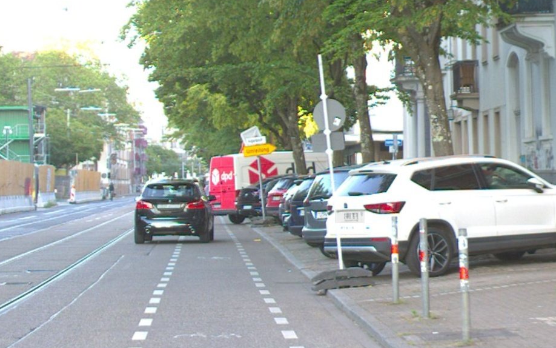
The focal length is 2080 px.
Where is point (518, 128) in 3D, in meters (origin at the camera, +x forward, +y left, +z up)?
(58.06, -6.74, 1.28)

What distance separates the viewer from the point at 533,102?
5593cm

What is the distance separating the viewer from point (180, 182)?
49.5m

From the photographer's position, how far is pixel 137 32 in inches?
2742

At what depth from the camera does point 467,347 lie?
1677 centimetres

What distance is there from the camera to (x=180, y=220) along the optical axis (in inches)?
1945

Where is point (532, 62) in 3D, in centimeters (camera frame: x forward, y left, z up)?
(5571, -685, 298)

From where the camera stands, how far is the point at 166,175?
4950 centimetres

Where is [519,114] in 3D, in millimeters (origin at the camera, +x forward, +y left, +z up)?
(56869, -6642, 1609)

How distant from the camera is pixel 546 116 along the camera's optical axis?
52.6 meters

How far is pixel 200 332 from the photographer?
2021 centimetres

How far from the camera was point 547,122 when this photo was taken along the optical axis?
52579mm
